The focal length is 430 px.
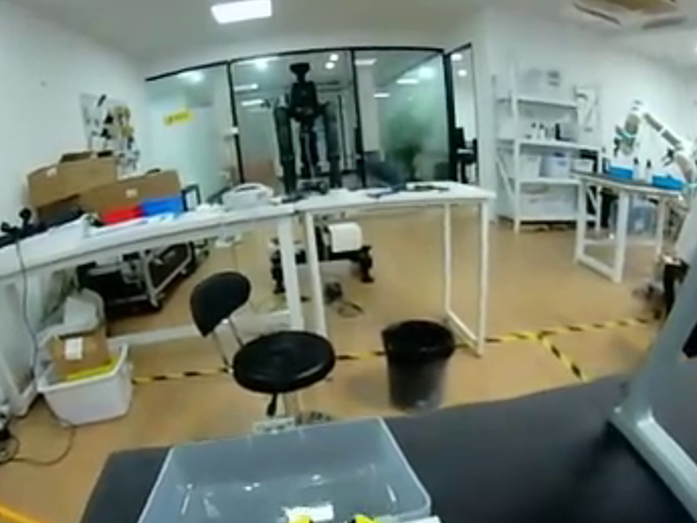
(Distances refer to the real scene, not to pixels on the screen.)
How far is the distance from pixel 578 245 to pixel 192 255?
333.3cm

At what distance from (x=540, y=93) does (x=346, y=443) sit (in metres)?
4.953

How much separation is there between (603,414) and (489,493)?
133 mm

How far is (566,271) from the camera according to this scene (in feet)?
9.851

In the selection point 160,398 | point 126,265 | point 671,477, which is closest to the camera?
point 671,477

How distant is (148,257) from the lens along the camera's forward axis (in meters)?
2.736

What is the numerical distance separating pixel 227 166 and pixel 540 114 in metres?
3.947

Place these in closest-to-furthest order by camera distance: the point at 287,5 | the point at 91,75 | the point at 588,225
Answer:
the point at 91,75
the point at 287,5
the point at 588,225

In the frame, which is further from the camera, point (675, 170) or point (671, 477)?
point (675, 170)

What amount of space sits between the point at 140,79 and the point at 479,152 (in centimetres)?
429.0

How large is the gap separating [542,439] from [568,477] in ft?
0.138

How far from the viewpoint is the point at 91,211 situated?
98.55 inches

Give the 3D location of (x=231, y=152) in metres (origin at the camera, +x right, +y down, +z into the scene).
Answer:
(-1.530, -1.520, 5.525)

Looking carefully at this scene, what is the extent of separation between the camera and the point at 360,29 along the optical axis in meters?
5.195

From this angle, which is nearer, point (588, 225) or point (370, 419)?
point (370, 419)

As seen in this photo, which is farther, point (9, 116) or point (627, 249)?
point (627, 249)

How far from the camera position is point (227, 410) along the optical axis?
1595 millimetres

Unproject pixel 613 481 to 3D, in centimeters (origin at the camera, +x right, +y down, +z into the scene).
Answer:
(17.7, 13.2, 21.5)

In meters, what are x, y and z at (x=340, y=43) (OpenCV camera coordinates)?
(-0.075, -2.962, 5.234)

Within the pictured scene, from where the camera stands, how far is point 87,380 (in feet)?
4.799

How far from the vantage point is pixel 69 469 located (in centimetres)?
124.1

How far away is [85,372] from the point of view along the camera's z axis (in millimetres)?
1515

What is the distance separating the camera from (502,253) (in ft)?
11.415
